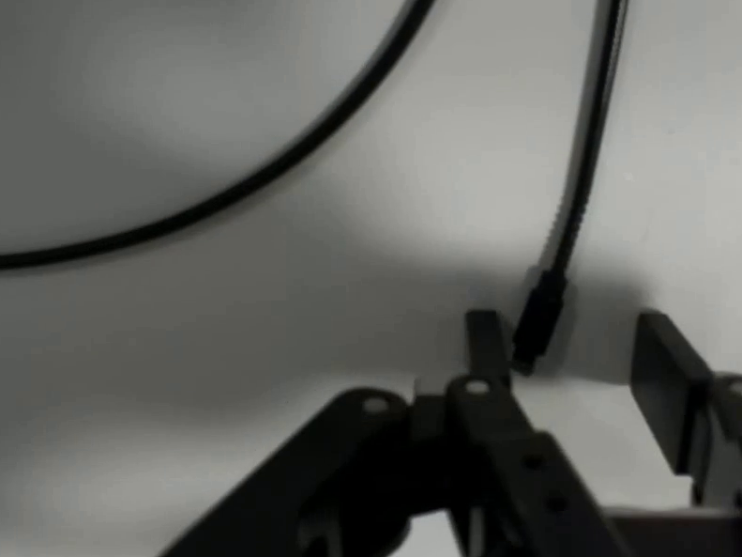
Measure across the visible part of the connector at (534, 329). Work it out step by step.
Real size ≈ 2.6 cm
Edge pixels: (518, 371), (557, 271)
Size in the image = √((557 - 518)² + (371 - 271)²) = 107 px
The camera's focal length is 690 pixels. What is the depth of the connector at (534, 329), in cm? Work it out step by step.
Distance = focal length · real size / size in the image = 690 · 2.6 / 107 = 16.8 cm
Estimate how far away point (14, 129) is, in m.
0.15
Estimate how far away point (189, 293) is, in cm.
16.3
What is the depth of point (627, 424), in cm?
18.2
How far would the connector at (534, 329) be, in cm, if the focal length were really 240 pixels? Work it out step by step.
Distance = focal length · real size / size in the image = 240 · 2.6 / 107 = 5.8 cm
